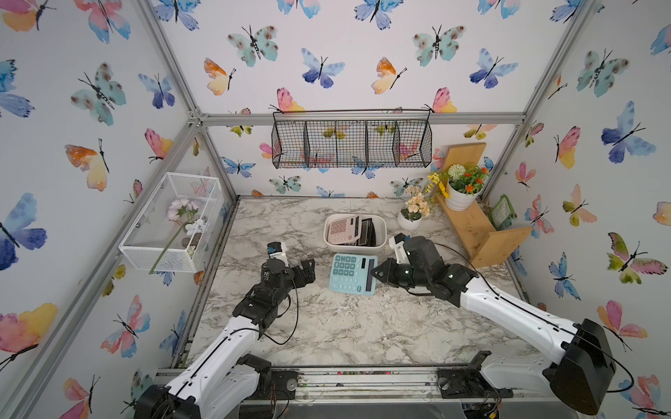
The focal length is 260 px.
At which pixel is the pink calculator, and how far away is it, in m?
(345, 229), 1.042 m
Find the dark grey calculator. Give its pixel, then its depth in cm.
(368, 235), 101.3 cm
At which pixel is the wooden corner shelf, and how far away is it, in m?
(475, 230), 1.027 m
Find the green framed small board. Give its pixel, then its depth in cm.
(503, 210), 112.9 cm
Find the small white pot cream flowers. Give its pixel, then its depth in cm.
(411, 216), 109.0 cm
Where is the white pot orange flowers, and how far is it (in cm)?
(463, 184), 100.5 cm
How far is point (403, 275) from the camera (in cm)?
67.0
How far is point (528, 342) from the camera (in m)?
0.472
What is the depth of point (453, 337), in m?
0.842
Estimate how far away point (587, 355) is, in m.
0.398
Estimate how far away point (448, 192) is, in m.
1.019
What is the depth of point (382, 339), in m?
0.838
